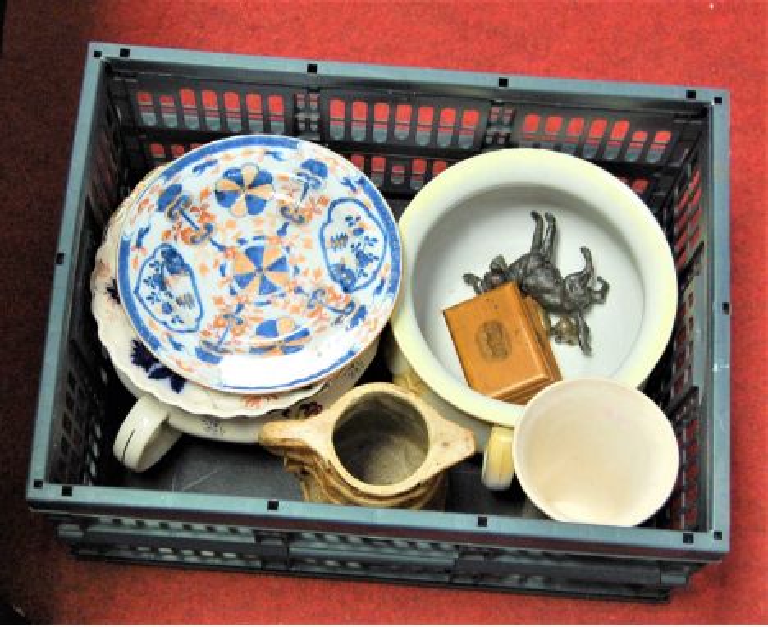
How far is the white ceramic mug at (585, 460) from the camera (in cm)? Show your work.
Edge pixels: (511, 452), (680, 452)
Actual span ≈ 10.6 cm
Apparent span = 680 − 511 = 169 px
Focal length ≈ 1240 px
Distance from the camera = focal length × actual span / apparent span = 1240 × 10.6 / 169 = 77.8 cm
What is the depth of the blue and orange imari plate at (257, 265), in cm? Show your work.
Edge pixels: (116, 263), (401, 263)
Actual span ≈ 19.7 cm
Apparent span = 401 − 116 = 285 px
Distance from the camera = focal length × actual span / apparent span = 1240 × 19.7 / 285 = 85.7 cm
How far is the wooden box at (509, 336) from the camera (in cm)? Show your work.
Edge pixels: (484, 292), (523, 405)
Actual span ≈ 7.9 cm
Apparent span = √((523 − 484)² + (405 − 292)²) = 120 px
Distance from the camera = focal length × actual span / apparent span = 1240 × 7.9 / 120 = 81.6 cm
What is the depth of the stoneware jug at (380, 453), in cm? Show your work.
Edge pixels: (258, 439), (475, 449)
Actual span ≈ 13.6 cm
Apparent span = √((475 − 258)² + (449 − 439)²) = 217 px
Distance from the camera = focal length × actual span / apparent span = 1240 × 13.6 / 217 = 77.7 cm
